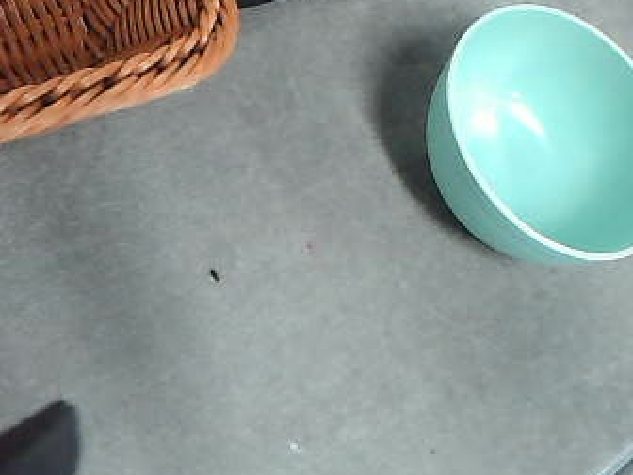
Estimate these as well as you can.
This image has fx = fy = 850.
Can you tell if point (392,443) is more than 75 cm away from the camera?
no
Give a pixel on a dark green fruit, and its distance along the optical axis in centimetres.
I can't spot any dark green fruit.
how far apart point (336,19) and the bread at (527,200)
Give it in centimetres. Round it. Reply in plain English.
This photo doesn't show any bread.
